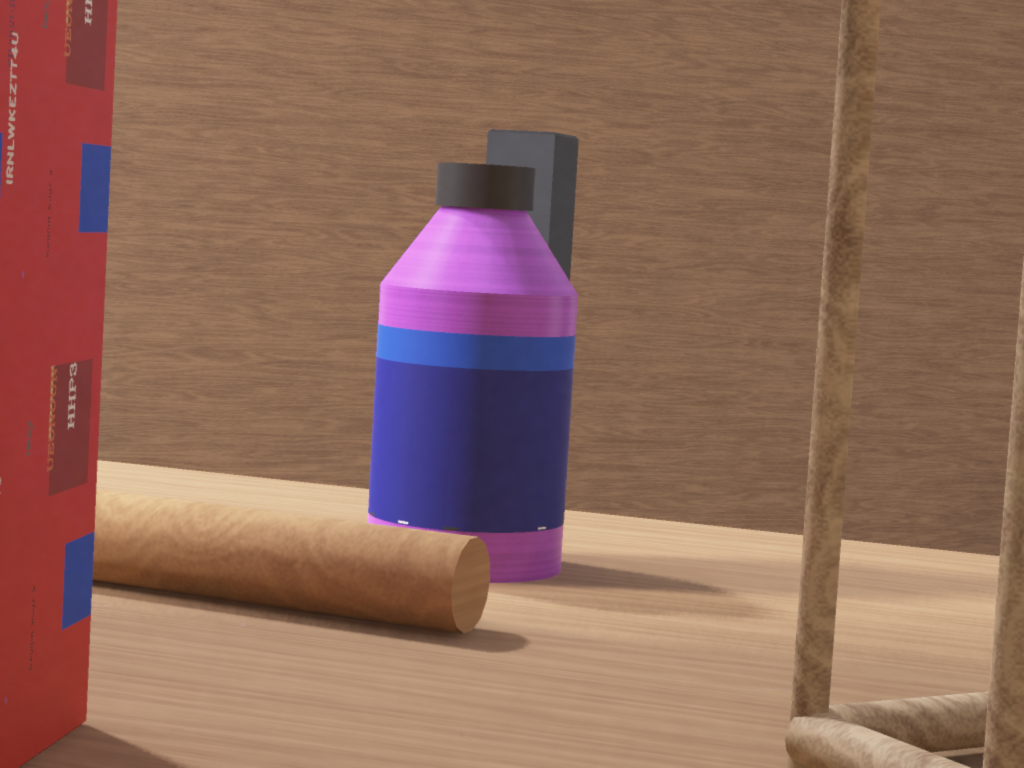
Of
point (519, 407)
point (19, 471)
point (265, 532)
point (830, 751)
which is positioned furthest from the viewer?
point (519, 407)

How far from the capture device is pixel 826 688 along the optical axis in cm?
40.7

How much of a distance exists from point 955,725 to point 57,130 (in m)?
0.217

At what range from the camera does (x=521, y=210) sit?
616 mm

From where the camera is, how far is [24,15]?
0.357 m

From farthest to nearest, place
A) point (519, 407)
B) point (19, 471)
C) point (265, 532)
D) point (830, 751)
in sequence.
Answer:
point (519, 407) > point (265, 532) > point (830, 751) > point (19, 471)

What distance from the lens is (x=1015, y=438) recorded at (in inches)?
14.00

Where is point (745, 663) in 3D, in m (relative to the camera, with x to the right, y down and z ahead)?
(0.059, 0.070, 0.513)

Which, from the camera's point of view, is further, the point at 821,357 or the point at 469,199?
the point at 469,199

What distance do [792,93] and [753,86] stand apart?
0.308 ft

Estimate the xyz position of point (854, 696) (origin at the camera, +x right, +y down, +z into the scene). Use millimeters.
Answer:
(81, 74, 483)

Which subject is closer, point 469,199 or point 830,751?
point 830,751

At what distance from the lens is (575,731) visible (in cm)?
43.4

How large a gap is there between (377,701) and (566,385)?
185 mm

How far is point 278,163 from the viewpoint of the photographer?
3973 millimetres

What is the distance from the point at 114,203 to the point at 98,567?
339.9 centimetres

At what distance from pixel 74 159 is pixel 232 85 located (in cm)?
360.9

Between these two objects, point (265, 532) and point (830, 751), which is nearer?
point (830, 751)

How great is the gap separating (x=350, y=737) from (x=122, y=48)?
11.715 ft

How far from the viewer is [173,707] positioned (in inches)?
17.09

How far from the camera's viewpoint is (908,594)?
0.626 m

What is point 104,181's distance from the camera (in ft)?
1.325

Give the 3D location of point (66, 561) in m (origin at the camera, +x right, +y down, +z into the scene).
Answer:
(-0.087, 0.035, 0.398)
